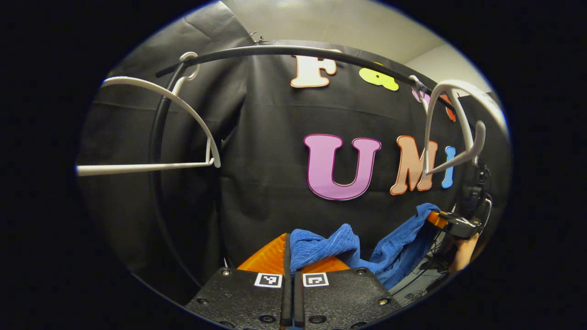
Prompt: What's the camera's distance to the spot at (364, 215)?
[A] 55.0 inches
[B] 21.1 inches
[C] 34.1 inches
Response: B

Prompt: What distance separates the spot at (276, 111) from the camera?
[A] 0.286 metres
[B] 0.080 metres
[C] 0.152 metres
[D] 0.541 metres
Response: D

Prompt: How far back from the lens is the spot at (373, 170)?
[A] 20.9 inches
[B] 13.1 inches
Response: A

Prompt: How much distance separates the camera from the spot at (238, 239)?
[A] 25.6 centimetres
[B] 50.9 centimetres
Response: B

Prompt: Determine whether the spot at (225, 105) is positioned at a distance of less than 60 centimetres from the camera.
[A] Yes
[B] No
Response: A

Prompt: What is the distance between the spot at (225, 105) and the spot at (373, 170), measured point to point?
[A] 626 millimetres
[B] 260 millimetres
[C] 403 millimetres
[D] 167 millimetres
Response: A

